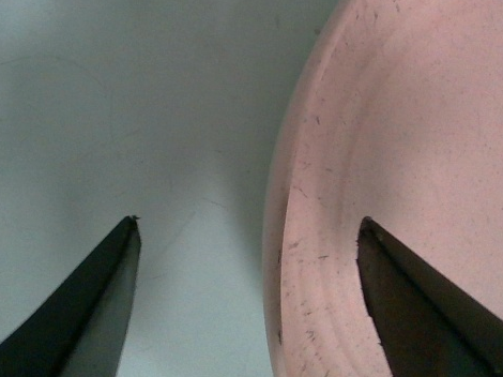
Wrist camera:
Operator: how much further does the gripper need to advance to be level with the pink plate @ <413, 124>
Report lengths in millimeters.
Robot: 48 mm forward.
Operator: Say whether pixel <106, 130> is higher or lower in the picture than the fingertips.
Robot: In the picture, pixel <106, 130> appears higher than the fingertips.
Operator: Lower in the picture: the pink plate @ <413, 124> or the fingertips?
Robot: The fingertips are lower in the picture.
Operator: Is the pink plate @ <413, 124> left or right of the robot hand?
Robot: The answer is right.
